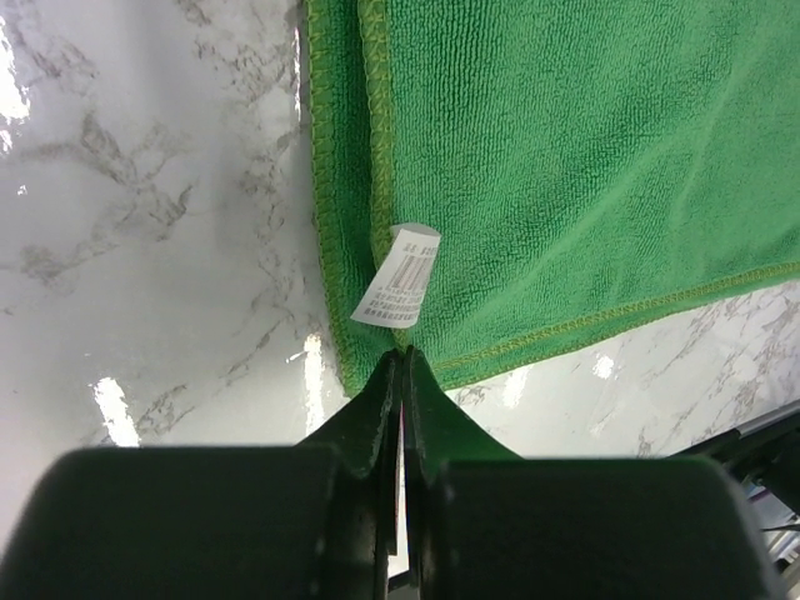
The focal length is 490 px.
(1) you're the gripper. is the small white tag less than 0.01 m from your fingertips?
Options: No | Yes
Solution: No
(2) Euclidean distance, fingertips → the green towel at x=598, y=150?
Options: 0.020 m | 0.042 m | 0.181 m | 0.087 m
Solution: 0.087 m
